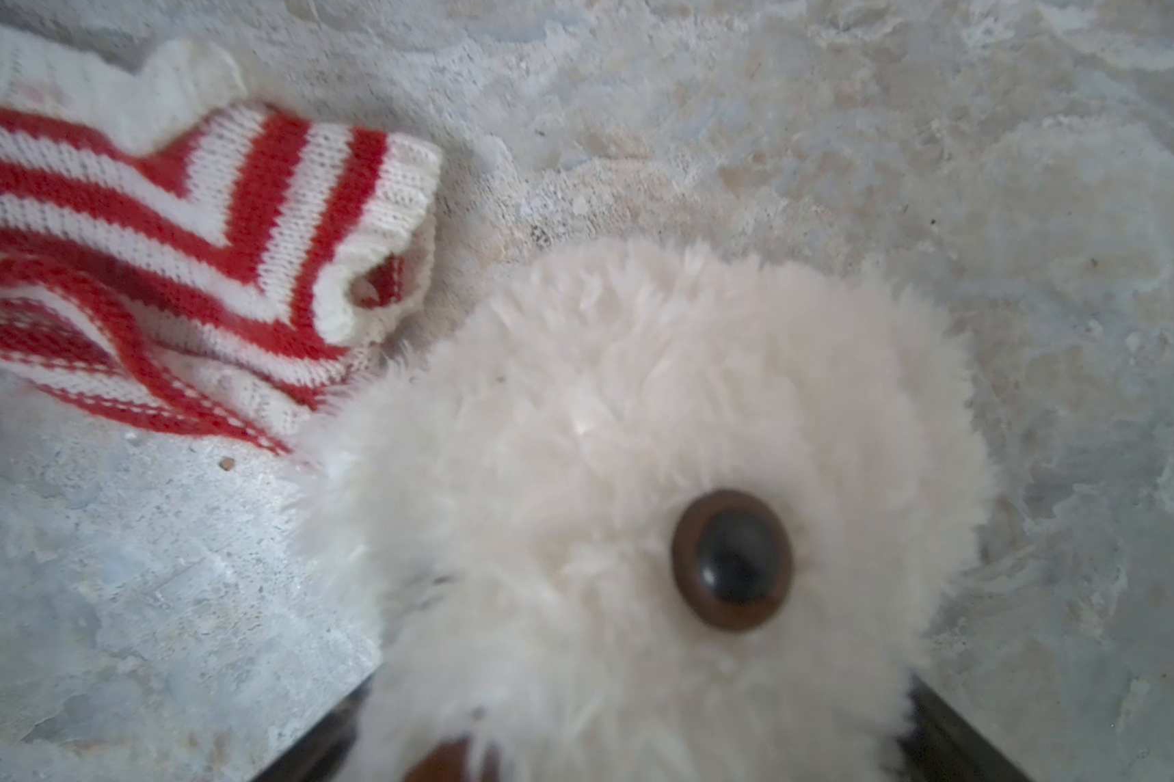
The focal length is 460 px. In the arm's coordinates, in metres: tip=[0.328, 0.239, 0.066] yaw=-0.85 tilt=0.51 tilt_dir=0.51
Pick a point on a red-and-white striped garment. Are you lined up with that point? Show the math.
Red-and-white striped garment: at (212, 273)
Where the gripper would land: (608, 581)
Offset right in the image ~ -0.102 m
Offset up in the image ~ 0.083 m
Image right, in the arm's axes = (cos(yaw), sin(yaw)) = (cos(-0.85), sin(-0.85)) = (0.660, -0.751)
Image up, in the arm's axes = (-sin(yaw), cos(yaw)) = (0.751, 0.660)
Move = offset right * image right + offset up * image up = -0.102 * (0.660, -0.751) + 0.083 * (0.751, 0.660) = (-0.005, 0.131) m
Goal = tip + move = (0.328, 0.239) + (-0.005, 0.131) = (0.323, 0.370) m
Distance to move = sqrt((-0.005)**2 + 0.131**2) = 0.131 m
Lined up (within 0.02 m)? 0.131 >= 0.02, so no
